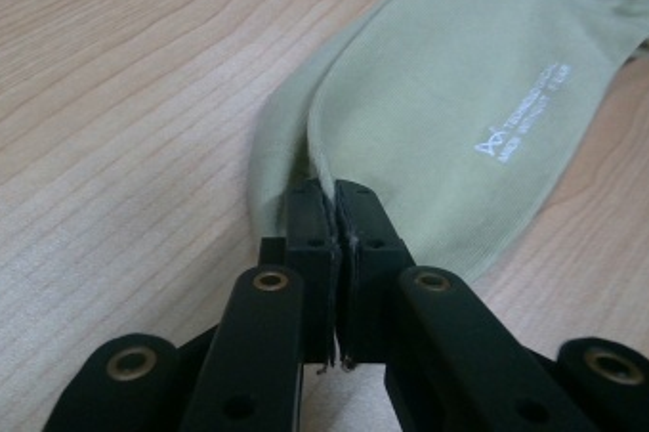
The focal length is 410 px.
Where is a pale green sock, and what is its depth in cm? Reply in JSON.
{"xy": [449, 100], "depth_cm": 12.2}
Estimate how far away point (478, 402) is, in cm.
4.8
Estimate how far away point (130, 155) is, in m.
0.12
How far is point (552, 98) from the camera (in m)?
0.13
